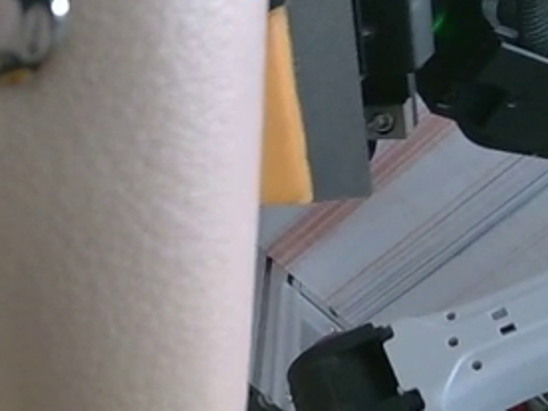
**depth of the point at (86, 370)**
1.6 in

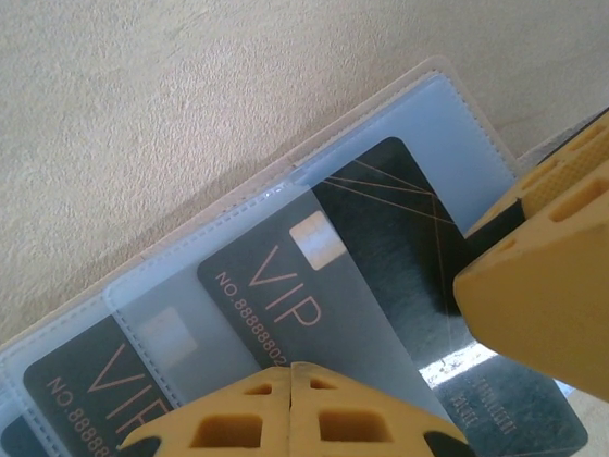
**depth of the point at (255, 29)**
4.5 in

